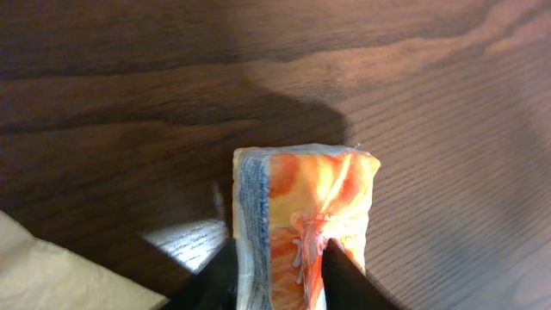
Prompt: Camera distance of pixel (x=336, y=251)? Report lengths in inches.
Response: Looking through the camera, pixel (x=336, y=251) is about 3.2 in away.

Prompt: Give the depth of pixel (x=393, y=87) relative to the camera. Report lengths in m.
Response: Looking through the camera, pixel (x=393, y=87) is about 0.126 m away.

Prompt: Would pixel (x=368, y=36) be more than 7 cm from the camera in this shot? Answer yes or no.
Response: yes

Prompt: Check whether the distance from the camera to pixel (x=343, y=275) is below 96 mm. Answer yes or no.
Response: yes

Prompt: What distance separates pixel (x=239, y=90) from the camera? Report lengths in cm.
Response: Relative to the camera, pixel (x=239, y=90) sits at a depth of 9.8 cm.

